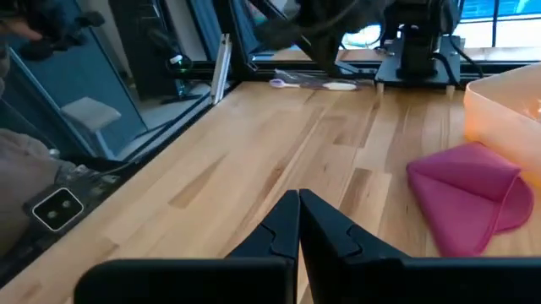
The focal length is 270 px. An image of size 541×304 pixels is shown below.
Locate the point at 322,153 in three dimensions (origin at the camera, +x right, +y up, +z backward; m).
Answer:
(0.065, -0.002, -0.380)

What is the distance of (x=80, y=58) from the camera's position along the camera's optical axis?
1.917m

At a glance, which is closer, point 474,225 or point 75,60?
point 474,225

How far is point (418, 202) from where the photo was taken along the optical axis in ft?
0.931

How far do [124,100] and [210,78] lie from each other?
1931 millimetres

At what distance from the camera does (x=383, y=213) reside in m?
0.285

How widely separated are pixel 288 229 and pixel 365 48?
668 millimetres

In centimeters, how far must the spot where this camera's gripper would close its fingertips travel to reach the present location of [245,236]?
20.4

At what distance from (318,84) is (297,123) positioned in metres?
0.127

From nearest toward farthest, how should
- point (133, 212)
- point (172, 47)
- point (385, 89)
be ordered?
point (133, 212)
point (385, 89)
point (172, 47)

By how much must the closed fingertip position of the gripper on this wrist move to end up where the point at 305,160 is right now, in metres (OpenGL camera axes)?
(0.030, 0.006, -0.265)

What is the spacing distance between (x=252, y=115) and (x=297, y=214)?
0.433 meters

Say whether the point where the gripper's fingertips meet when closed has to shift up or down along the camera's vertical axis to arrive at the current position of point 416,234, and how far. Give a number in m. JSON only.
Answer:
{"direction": "down", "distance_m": 0.060}

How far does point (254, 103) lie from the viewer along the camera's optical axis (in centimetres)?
53.5

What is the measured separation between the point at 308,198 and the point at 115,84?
252.2cm

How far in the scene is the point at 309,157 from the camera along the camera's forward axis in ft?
1.242

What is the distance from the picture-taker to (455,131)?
1.196ft

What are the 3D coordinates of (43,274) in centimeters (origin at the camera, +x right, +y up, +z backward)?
(-26.0, -13.8, -30.2)

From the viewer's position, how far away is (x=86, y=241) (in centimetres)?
33.0

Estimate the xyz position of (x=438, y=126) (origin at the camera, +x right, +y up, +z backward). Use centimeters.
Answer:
(22.7, 3.6, -37.9)

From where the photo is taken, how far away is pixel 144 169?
0.428 m

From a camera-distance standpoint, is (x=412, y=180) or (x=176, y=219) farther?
(x=176, y=219)

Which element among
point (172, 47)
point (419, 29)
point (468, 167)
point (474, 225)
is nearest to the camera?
point (474, 225)

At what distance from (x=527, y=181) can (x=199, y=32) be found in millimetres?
3193

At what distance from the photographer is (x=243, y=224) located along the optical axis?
1.008ft

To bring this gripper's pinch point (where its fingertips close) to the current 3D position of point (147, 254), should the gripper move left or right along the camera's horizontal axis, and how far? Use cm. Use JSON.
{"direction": "left", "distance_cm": 15.2}

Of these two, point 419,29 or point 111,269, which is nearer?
point 111,269
